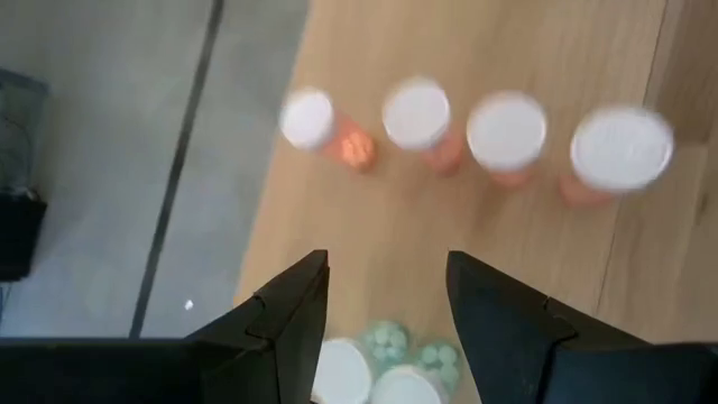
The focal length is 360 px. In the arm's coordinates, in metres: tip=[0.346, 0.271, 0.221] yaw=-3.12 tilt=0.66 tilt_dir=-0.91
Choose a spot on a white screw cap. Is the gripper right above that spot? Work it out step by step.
White screw cap: at (622, 144)
Going straight down, the gripper lands at: (453, 267)
Offset right in the image ≈ 0.067 m
Offset up in the image ≈ 0.038 m
Image right, in the arm's axes = (cos(yaw), sin(yaw)) = (cos(-3.12), sin(-3.12)) = (-1.000, -0.022)
Image up, in the arm's axes = (-sin(yaw), cos(yaw)) = (0.022, -1.000)
Move = offset right · image right + offset up · image up = 0.067 · (-1.000, -0.022) + 0.038 · (0.022, -1.000) = (-0.066, -0.039) m
Goal = tip + move = (0.346, 0.271) + (-0.066, -0.039) = (0.280, 0.232) m
Distance to move = √((-0.066)² + (-0.039)²) = 0.077 m
Lined up (within 0.02 m)? 0.077 ≥ 0.02, so no
